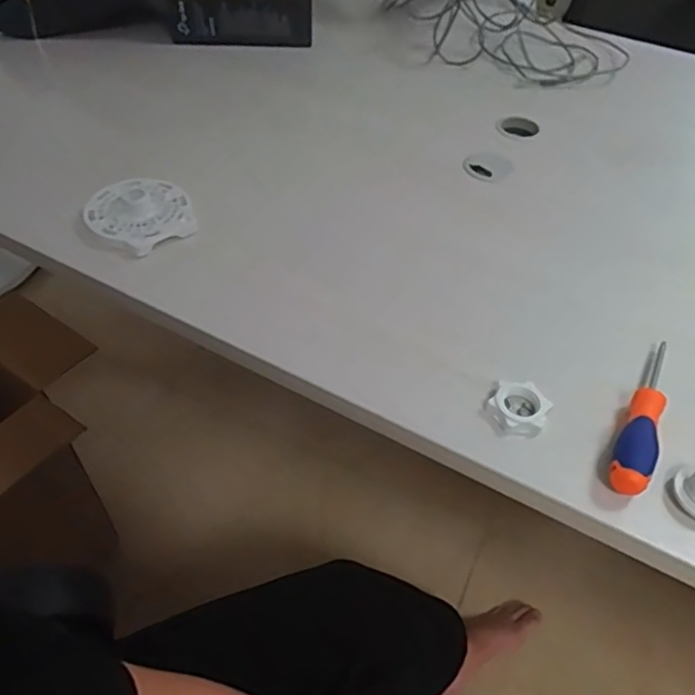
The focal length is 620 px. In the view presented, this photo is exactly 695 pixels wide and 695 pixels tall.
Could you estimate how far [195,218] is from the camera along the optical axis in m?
0.71

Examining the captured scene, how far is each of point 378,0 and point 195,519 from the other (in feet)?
3.95

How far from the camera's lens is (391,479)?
1373mm

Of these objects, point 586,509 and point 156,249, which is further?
point 156,249

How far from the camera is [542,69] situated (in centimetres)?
103.8

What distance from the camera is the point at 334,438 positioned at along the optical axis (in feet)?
4.68

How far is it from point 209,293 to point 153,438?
87.6 cm

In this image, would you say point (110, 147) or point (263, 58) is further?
point (110, 147)

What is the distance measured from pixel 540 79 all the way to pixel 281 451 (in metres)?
0.95

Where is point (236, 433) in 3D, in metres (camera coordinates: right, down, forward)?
(-0.269, 0.209, 1.500)

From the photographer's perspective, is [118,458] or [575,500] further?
[118,458]

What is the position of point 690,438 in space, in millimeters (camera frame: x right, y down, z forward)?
(300, 80, 542)

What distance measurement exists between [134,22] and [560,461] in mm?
1009

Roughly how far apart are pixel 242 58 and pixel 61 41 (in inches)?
11.91

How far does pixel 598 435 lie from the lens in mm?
541

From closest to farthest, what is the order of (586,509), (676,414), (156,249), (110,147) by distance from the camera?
(586,509), (676,414), (156,249), (110,147)

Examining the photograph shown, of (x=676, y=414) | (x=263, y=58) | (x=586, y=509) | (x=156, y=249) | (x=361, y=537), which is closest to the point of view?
(x=586, y=509)

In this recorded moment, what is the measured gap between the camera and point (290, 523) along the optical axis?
4.763 feet

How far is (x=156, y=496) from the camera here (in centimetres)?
149.7

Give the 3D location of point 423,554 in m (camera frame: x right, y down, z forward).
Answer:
(0.160, 0.438, 1.311)

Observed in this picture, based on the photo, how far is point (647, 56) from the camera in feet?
3.54

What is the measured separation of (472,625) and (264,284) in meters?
0.82

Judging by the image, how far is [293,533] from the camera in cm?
144.5
